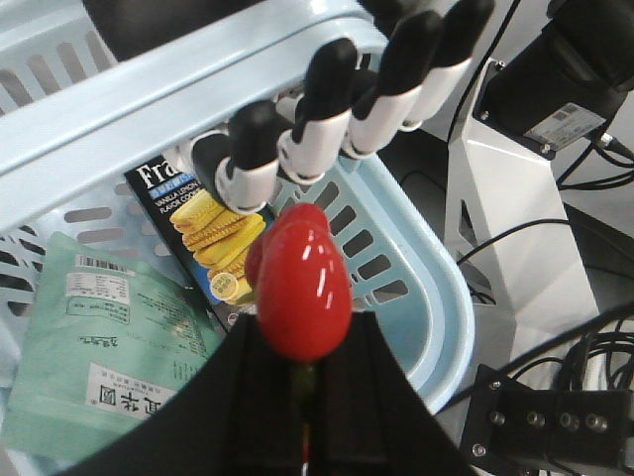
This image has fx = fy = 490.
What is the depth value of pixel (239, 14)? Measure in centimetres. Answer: 16.5
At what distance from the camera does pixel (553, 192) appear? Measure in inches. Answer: 19.0
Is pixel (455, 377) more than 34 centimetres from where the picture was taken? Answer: no
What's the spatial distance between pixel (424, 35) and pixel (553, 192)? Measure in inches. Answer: 16.4
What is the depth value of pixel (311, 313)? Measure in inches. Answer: 3.4
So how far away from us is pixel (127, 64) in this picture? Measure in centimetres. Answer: 15.6
